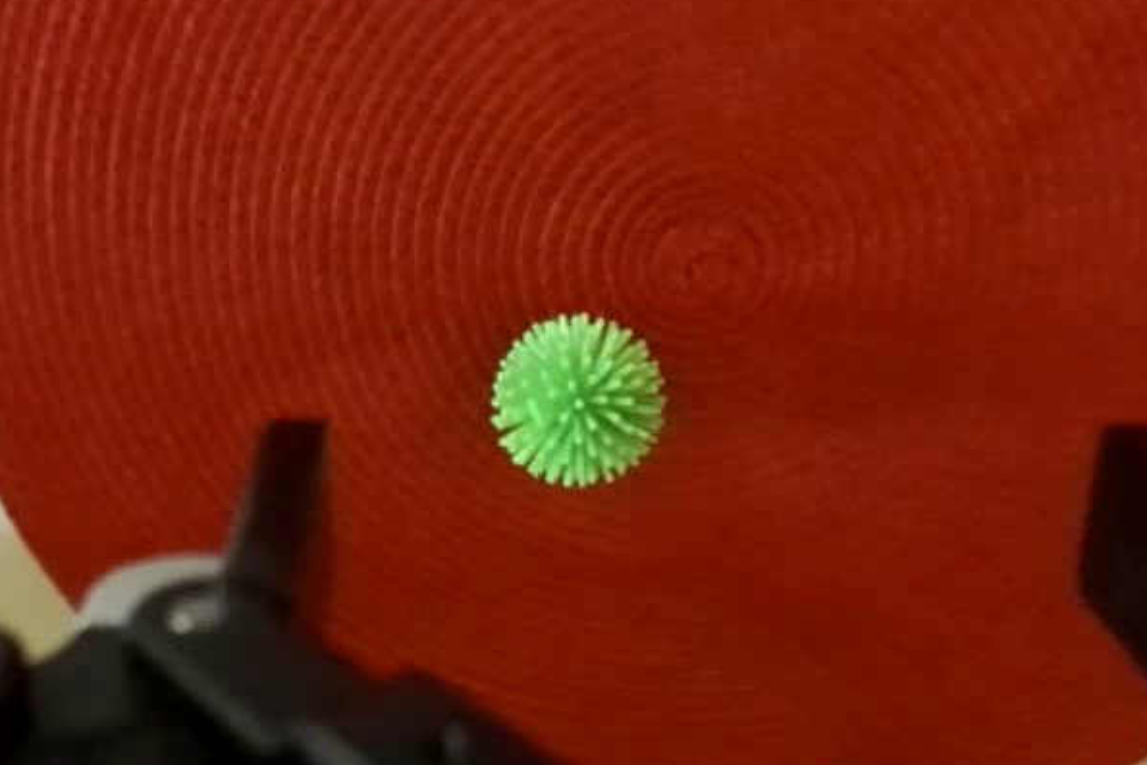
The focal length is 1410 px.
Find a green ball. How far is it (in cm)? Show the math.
Position in the image: (577, 374)
Opposite edges: (498, 371), (656, 432)
Apparent size = √((656 - 498)² + (432 - 371)²) = 169 px
Physical size ≈ 3.8 cm
Depth = focal length · physical size / apparent size = 1410 · 3.8 / 169 = 31.7 cm
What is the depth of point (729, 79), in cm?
31.4
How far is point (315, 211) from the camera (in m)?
0.330
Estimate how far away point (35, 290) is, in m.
0.341
